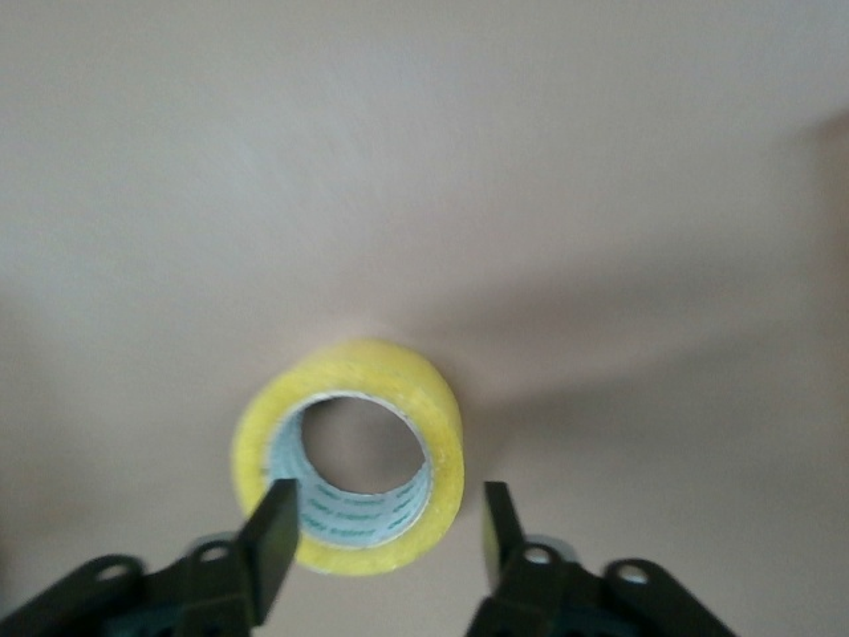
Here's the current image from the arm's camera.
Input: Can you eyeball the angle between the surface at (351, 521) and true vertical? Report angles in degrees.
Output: 8
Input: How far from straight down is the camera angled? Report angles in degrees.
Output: 10
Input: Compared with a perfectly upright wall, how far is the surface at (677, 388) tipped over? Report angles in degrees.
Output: 90
